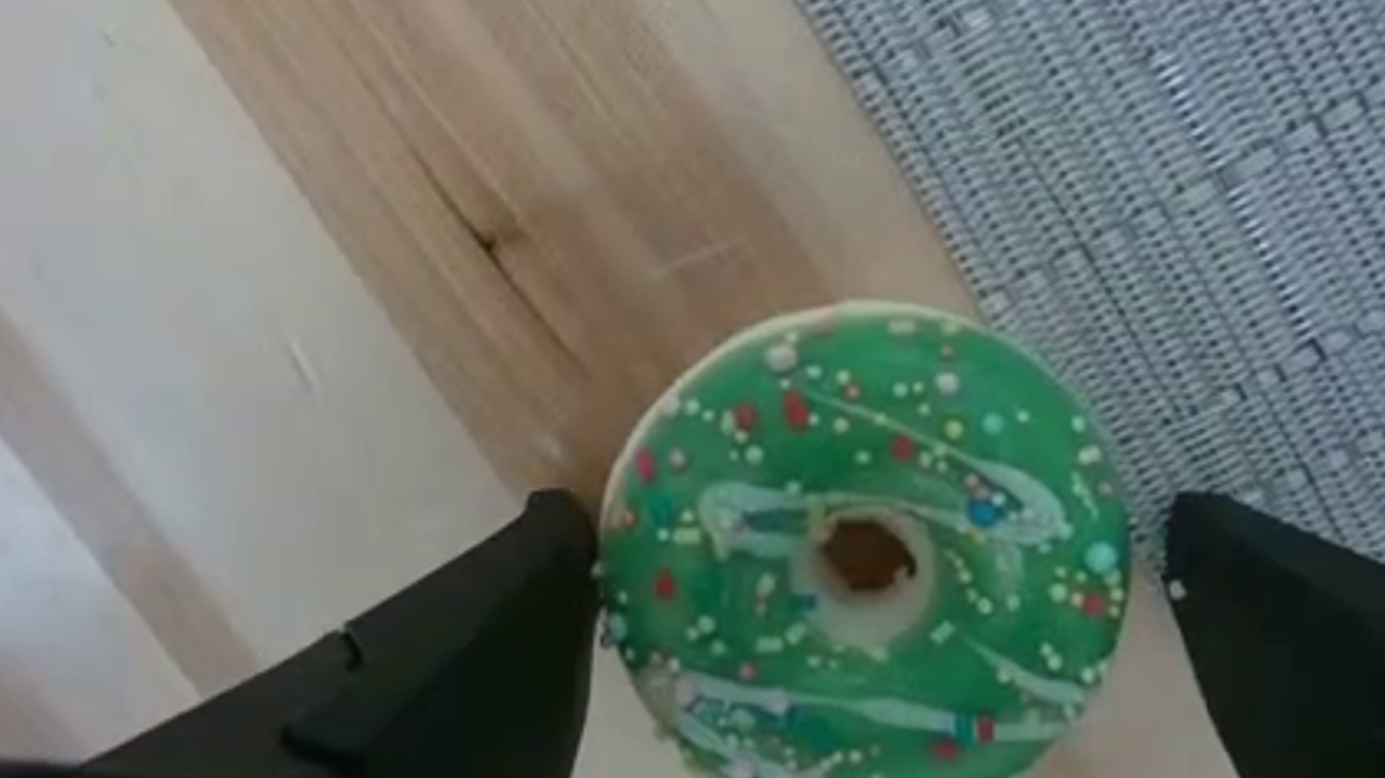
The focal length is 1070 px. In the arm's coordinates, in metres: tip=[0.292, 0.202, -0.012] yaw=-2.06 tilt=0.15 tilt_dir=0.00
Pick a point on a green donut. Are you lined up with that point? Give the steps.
Green donut: pixel (868, 558)
Going straight down, the gripper lands at: (892, 530)
Gap right in the image: about -0.002 m
Gap up in the image: about 0.002 m
Image right, in the arm's axes = (cos(yaw), sin(yaw)) = (cos(-2.06), sin(-2.06)) = (-0.470, -0.883)
Image up, in the arm's axes = (-sin(yaw), cos(yaw)) = (0.883, -0.470)
Move = gap right * image right + gap up * image up = -0.002 * (-0.470, -0.883) + 0.002 * (0.883, -0.470) = (0.003, 0.001) m
New position = tip + move = (0.292, 0.202) + (0.003, 0.001) = (0.295, 0.203) m
Length of the move = sqrt(0.003^2 + 0.001^2) = 0.003 m
Lined up (within 0.02 m)? 0.003 < 0.02, so yes
